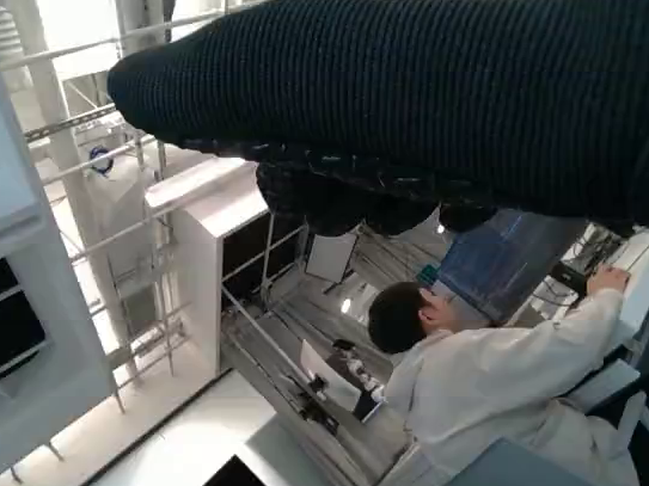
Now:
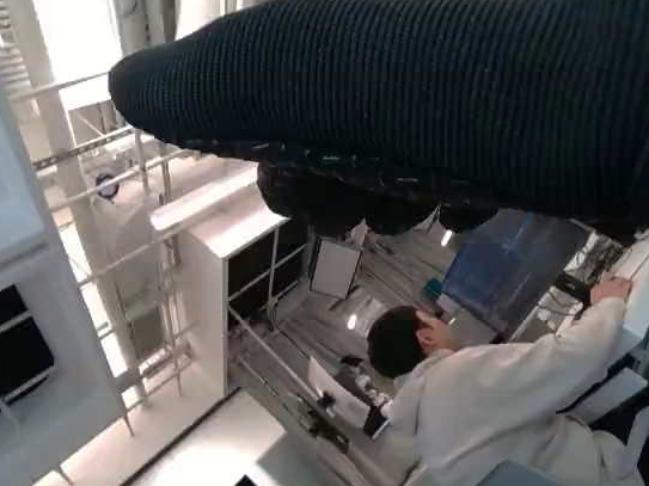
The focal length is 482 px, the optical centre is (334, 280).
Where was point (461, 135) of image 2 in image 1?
on the gripper
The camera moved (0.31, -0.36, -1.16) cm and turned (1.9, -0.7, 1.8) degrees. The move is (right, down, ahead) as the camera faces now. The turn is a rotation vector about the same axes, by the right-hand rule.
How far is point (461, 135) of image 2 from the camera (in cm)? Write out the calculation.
Same point in image 1: it moves with the camera, so can't triangulate
Depth ~ 6.2 cm
